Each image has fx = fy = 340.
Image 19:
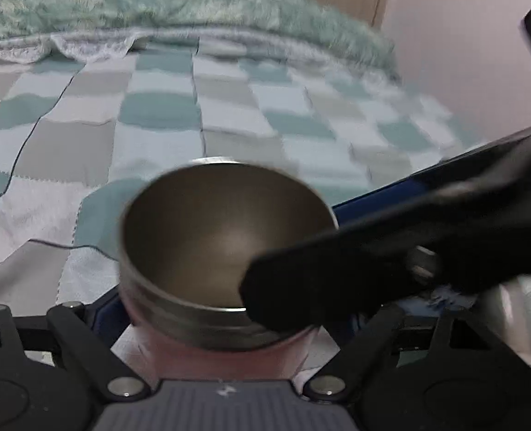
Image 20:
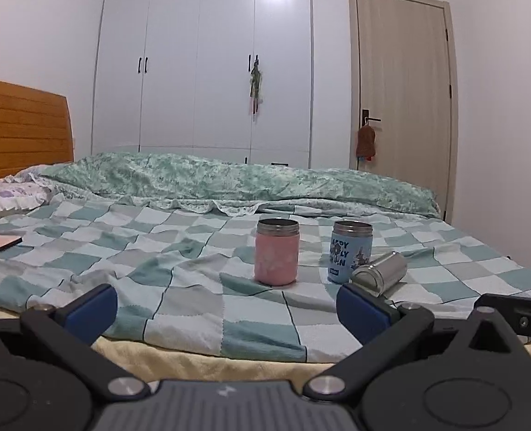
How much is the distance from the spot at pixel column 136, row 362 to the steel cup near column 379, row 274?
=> 40 centimeters
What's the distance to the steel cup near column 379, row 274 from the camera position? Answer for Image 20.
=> 56 centimeters
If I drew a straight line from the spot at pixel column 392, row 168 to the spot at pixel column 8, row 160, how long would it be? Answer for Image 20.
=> 251 centimeters
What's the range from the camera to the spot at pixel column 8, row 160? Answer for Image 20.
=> 139 centimeters
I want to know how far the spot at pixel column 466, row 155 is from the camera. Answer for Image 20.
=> 233 centimeters
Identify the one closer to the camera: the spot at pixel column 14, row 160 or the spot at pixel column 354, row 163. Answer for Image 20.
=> the spot at pixel column 14, row 160
